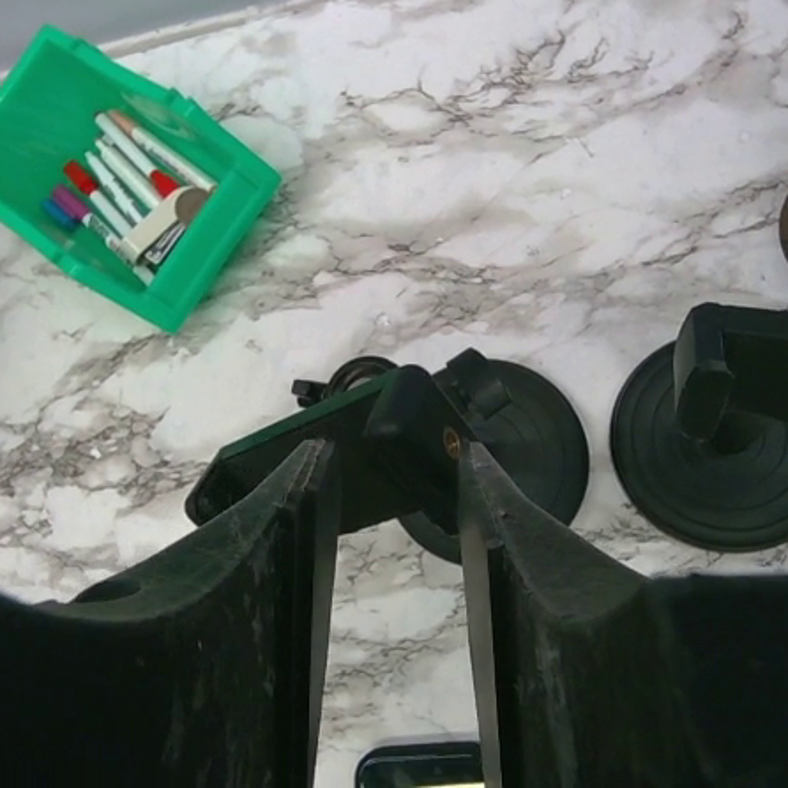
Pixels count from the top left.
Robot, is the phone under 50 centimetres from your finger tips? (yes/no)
yes
